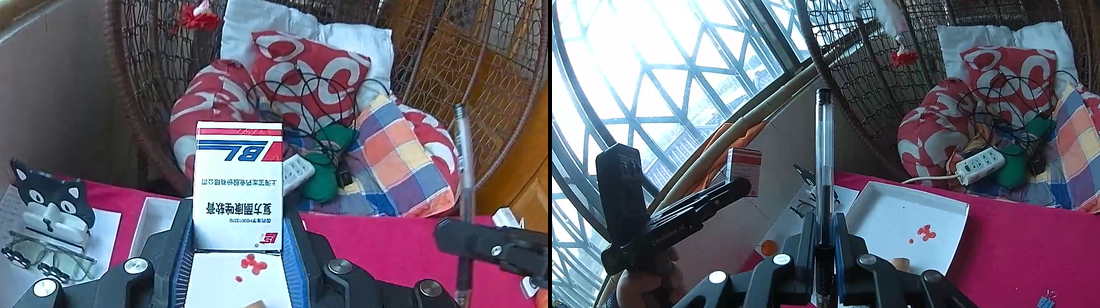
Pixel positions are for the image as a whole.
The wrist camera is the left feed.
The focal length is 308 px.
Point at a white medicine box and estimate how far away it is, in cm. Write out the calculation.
Position in the image: (240, 180)
Endpoints: (237, 251), (239, 124)
Span in the image = sqrt((239 - 237)^2 + (251 - 124)^2) = 127 px
Actual span ≈ 4.5 cm
Distance from the camera = focal length * actual span / span in the image = 308 * 4.5 / 127 = 10.9 cm
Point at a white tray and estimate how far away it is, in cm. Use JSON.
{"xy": [225, 288], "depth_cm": 39.0}
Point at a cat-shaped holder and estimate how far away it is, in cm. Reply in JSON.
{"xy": [50, 204], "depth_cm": 35.0}
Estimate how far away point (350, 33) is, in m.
0.905
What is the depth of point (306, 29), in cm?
89.8
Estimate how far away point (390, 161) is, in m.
0.681
